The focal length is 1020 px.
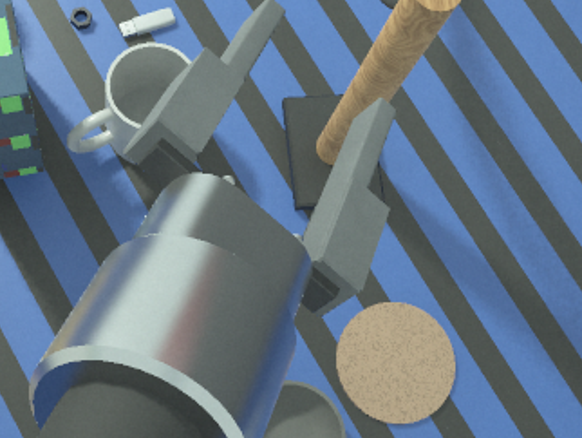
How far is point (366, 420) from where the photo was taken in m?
0.786

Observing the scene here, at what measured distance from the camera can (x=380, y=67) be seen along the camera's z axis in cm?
64.3

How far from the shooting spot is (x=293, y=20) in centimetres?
86.4

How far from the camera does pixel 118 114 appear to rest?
0.728 metres

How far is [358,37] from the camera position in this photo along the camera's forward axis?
0.870 m

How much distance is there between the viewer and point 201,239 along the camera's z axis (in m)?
0.343

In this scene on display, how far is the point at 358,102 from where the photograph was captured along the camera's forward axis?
0.699m

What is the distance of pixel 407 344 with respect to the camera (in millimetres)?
803

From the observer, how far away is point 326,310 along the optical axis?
0.408 meters
